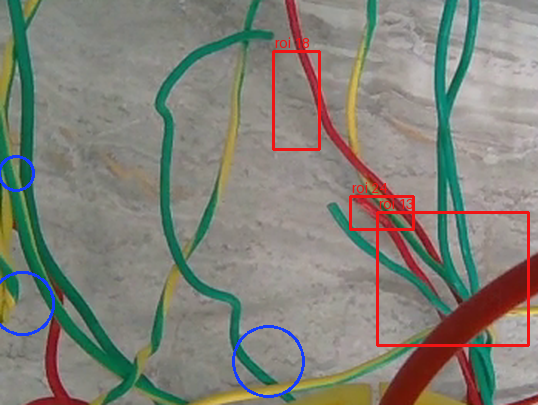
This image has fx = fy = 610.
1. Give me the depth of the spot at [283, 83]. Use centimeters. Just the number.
21.9
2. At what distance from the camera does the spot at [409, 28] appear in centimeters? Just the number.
22.4
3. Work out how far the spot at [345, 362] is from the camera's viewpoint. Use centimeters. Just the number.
21.4
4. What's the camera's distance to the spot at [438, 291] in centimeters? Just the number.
21.8
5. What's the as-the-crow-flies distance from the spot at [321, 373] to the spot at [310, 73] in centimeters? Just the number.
10.6
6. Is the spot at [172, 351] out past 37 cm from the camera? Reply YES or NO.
NO
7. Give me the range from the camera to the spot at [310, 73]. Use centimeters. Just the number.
21.8
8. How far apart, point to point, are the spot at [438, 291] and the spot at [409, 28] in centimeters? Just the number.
10.0
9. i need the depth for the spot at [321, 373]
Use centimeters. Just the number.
21.3
